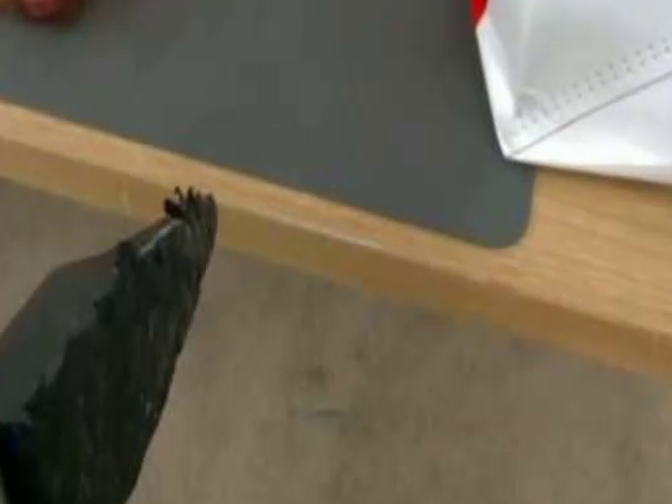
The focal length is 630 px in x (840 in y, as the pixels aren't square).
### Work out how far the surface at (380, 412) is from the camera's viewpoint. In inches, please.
42.6

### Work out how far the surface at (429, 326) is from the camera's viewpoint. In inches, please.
45.2

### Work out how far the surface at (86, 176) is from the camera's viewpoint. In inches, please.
11.2

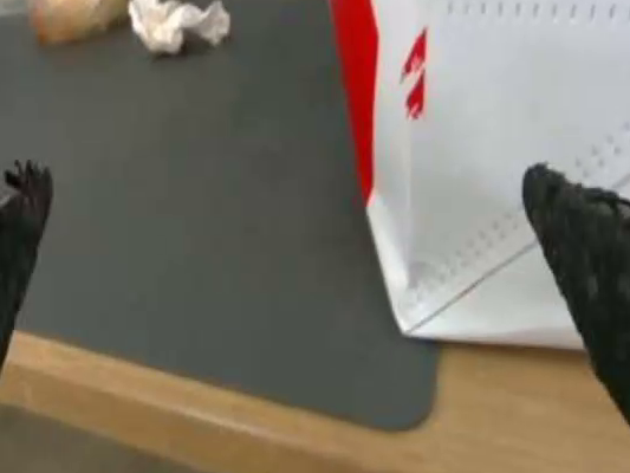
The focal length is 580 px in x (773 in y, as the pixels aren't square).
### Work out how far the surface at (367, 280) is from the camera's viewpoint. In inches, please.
10.7

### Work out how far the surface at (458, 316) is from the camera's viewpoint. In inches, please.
8.7

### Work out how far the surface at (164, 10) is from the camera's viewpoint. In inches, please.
18.1

